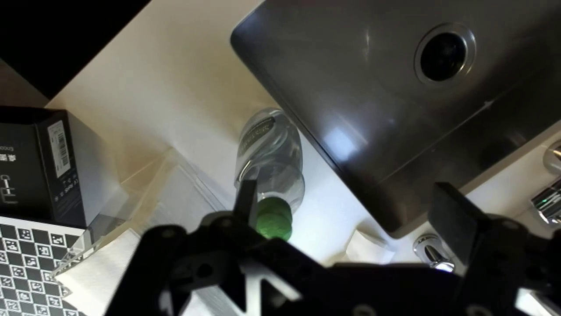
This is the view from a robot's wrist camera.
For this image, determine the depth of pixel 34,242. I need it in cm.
It's roughly 37.8cm from the lens.

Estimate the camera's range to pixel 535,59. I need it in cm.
Around 60.8cm.

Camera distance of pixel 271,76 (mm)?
About 465mm.

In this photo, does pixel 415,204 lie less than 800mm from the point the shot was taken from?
Yes.

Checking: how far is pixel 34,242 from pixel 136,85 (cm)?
My estimate is 21.9cm.

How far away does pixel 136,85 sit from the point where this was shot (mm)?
I'd estimate 401mm.

